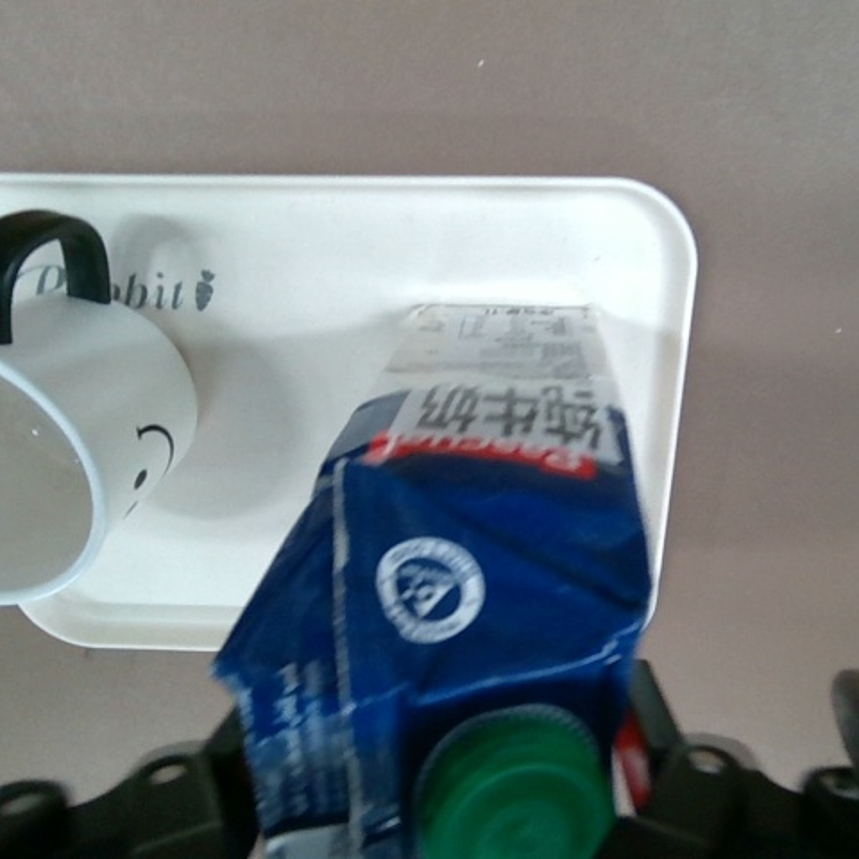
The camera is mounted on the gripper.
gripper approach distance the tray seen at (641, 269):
12 cm
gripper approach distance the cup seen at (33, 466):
13 cm
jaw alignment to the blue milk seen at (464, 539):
right: 0 cm, up: 5 cm
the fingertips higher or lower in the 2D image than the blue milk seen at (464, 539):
lower
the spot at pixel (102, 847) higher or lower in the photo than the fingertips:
lower
